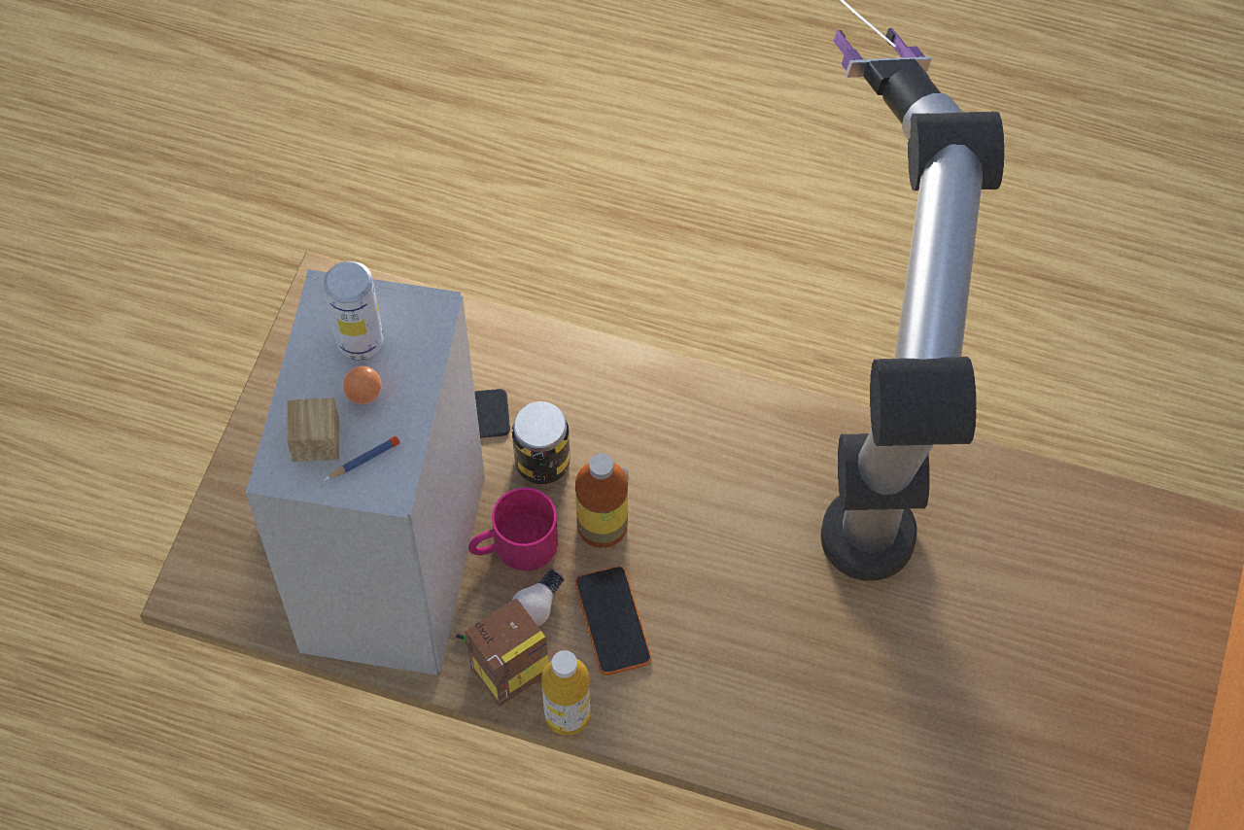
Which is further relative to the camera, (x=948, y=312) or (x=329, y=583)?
(x=329, y=583)

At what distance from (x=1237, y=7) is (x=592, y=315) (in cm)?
142.0

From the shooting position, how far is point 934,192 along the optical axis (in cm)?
261.2

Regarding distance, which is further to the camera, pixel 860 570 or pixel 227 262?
pixel 227 262

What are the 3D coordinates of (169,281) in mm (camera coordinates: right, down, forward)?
(-815, -241, 4045)

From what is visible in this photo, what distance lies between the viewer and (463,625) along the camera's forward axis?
2.89 m

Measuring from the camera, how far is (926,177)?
2.65 metres

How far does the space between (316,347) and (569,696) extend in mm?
529

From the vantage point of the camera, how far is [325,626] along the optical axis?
277.5cm

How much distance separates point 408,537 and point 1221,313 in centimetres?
203.0

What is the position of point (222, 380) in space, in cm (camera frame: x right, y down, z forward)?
(-70.3, -6.1, 394.9)

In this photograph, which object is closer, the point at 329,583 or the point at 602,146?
the point at 329,583

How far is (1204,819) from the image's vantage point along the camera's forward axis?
2.66 m

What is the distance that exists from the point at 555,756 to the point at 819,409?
0.89 metres

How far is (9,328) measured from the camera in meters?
4.00

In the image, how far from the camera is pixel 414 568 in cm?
256.5

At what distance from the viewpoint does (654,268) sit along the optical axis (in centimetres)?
405.7
